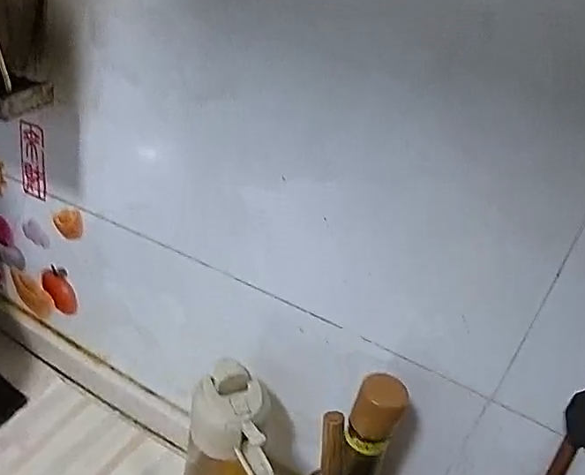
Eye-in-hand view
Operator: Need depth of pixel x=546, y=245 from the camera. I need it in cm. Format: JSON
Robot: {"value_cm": 29.2}
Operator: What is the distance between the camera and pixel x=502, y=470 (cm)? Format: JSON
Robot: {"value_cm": 36.3}
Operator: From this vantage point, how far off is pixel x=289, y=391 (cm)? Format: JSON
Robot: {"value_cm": 44.1}
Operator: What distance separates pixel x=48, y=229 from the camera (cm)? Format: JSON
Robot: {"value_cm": 52.6}
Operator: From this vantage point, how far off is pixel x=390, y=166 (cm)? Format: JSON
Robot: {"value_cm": 32.5}
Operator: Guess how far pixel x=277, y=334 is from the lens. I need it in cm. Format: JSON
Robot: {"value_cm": 42.4}
